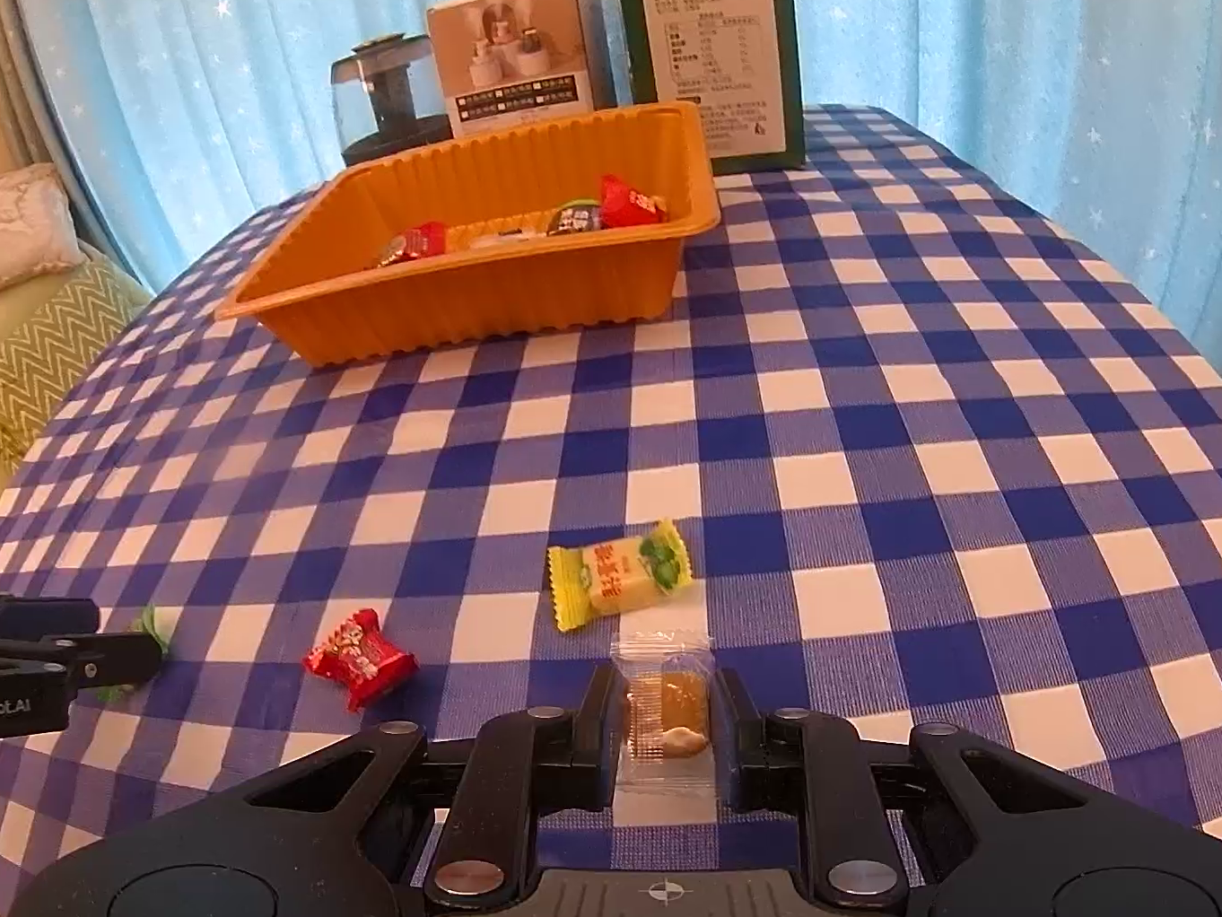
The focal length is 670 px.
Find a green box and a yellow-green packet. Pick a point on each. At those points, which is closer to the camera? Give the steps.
Green box: pixel (709, 9), depth ≈ 37.8 cm
Yellow-green packet: pixel (614, 576), depth ≈ 21.2 cm
Comparison: 21.2 < 37.8
Closer to the camera: yellow-green packet
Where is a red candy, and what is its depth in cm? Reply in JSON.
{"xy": [354, 657], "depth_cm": 19.2}
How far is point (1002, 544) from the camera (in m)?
0.21
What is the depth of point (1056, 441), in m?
0.24
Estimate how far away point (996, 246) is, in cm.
35.9
